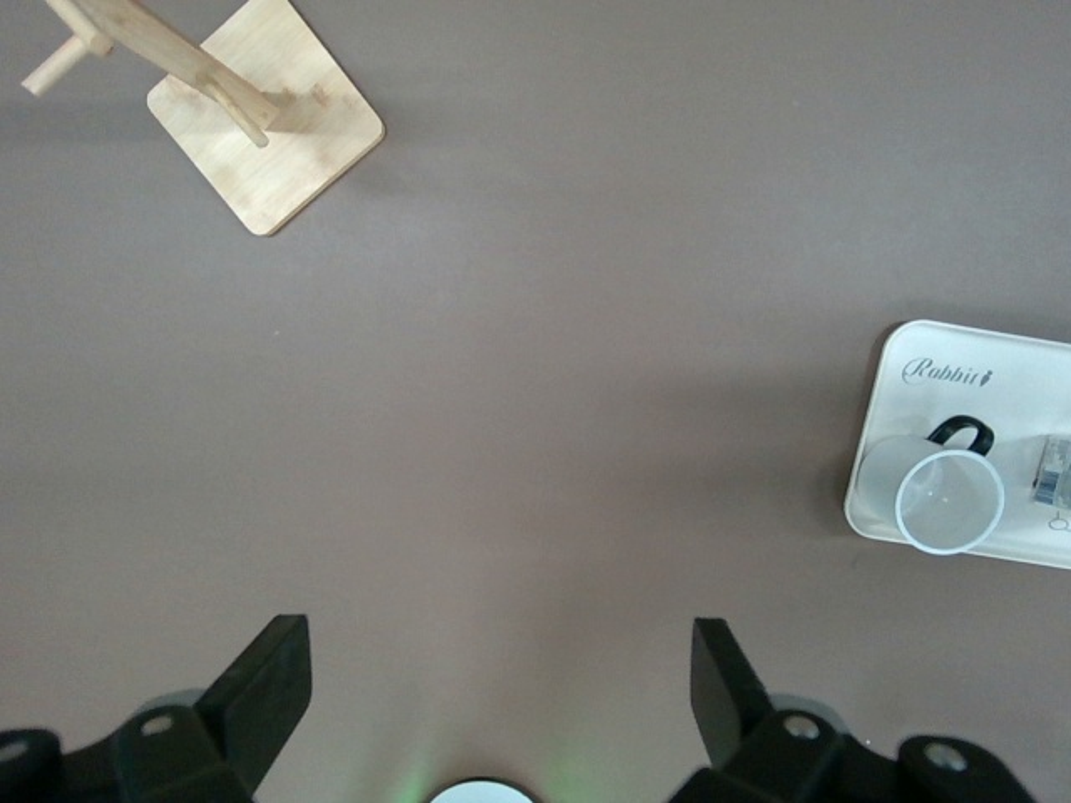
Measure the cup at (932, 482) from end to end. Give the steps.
Physical size ≈ 10.9 cm
Endpoints: (916, 436), (956, 552)
Size in the image = sqrt((956 - 916)^2 + (552 - 436)^2) = 123 px
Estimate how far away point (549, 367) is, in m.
0.64
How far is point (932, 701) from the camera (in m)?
0.69
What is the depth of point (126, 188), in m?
0.61
